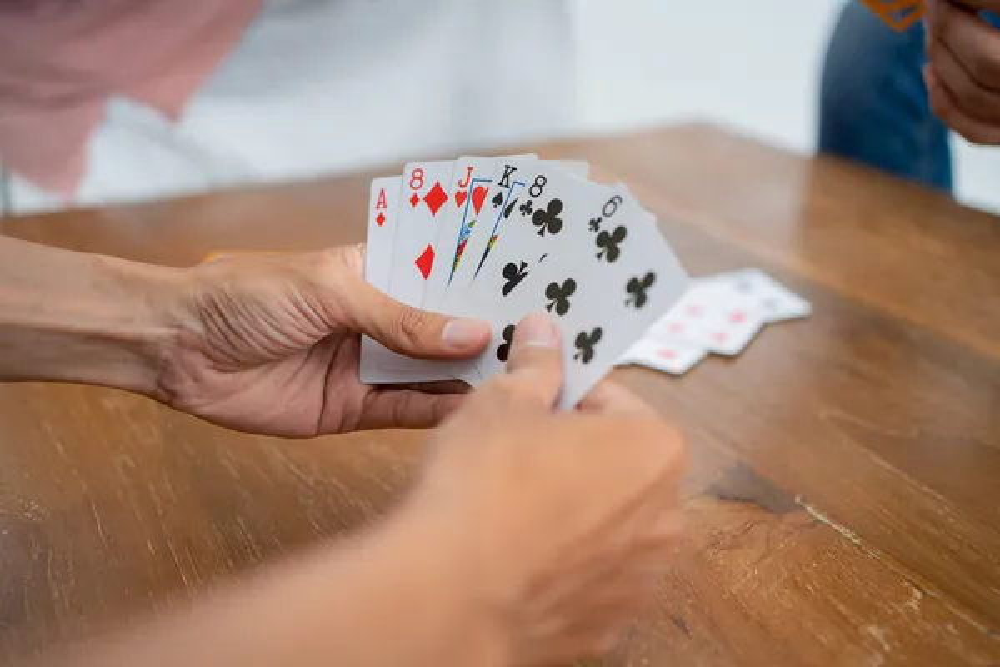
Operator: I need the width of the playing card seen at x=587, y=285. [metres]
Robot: roughly 0.065 metres
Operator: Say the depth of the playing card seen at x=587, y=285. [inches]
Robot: roughly 23.5 inches
